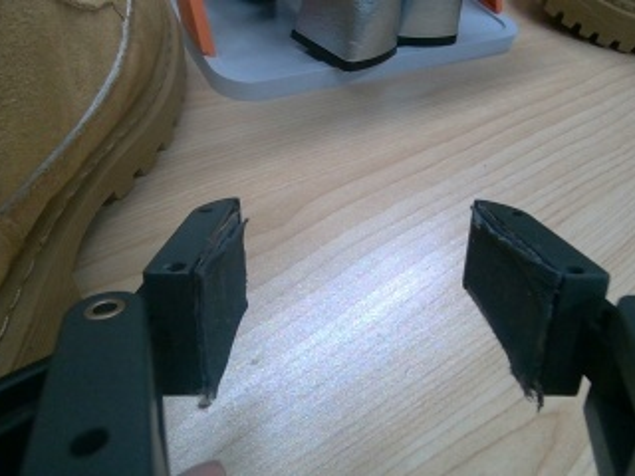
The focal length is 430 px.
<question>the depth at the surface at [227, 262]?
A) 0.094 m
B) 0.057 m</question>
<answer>A</answer>
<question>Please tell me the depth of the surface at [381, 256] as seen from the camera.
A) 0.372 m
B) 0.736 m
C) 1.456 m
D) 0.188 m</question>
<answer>D</answer>
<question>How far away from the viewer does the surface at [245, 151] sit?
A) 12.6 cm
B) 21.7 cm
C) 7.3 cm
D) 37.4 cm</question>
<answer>B</answer>
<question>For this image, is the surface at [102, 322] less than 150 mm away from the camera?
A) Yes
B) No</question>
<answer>A</answer>
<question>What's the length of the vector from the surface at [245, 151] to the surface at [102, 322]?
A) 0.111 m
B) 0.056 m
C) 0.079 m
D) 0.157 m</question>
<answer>D</answer>
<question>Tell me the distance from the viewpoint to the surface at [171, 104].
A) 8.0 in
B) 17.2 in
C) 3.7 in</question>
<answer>A</answer>
